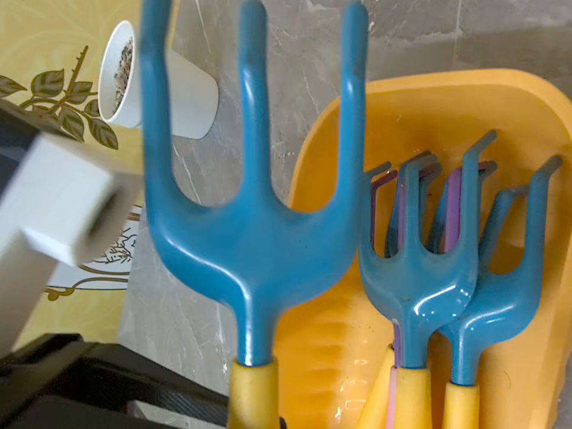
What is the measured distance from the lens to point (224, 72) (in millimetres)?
482

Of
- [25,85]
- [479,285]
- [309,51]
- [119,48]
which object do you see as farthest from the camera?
[25,85]

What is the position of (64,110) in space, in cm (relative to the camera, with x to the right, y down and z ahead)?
(-27.4, -11.9, 61.5)

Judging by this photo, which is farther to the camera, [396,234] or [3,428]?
[396,234]

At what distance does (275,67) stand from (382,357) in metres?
0.28

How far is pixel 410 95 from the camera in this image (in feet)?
0.64

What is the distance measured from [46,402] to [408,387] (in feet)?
0.46

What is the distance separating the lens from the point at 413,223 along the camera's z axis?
0.20m

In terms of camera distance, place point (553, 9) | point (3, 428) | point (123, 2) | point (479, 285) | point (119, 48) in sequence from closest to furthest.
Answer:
point (3, 428) < point (479, 285) < point (553, 9) < point (119, 48) < point (123, 2)

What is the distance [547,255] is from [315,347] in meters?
0.15

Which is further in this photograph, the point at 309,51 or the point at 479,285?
the point at 309,51

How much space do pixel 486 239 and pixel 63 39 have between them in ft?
1.96

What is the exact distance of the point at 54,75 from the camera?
0.61 m

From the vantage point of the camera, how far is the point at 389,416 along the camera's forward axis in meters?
0.19

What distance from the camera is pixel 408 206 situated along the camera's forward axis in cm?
20.1

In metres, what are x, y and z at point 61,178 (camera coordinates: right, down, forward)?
(-0.061, -0.008, 0.132)

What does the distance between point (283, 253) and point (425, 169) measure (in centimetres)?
10.7

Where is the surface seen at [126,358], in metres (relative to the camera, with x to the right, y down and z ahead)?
(-0.061, 0.055, 0.172)

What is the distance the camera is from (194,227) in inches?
5.75

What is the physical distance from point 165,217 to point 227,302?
0.03 metres

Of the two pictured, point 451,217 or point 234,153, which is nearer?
point 451,217

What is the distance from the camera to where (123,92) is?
0.47 meters

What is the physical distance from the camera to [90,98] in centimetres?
63.1
